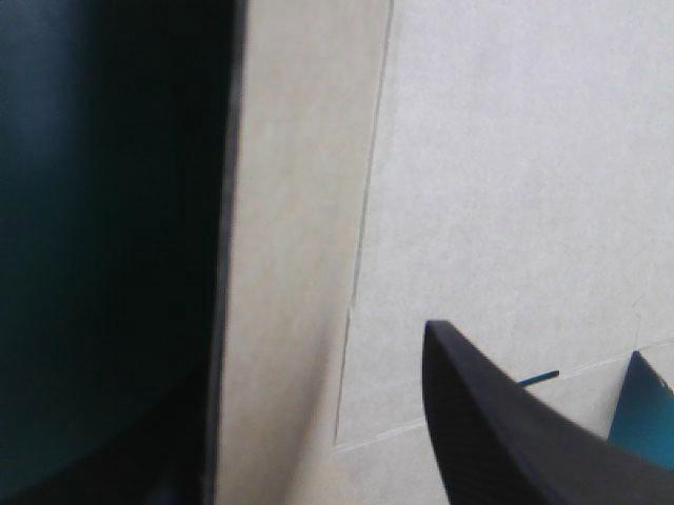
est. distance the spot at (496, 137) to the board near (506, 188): 21 mm.
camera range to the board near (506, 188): 200 mm.
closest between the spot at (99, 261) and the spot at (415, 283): The spot at (99, 261).
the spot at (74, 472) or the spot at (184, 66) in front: The spot at (74, 472).
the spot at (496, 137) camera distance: 191 mm.
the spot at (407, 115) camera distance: 166 mm.
